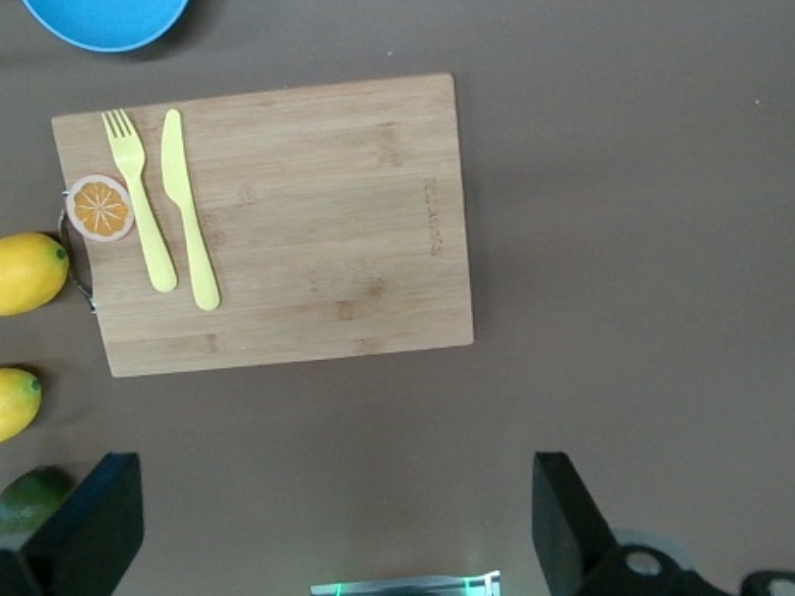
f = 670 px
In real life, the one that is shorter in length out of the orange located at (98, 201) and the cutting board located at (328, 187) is the orange.
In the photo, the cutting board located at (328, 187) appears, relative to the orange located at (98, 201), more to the right.
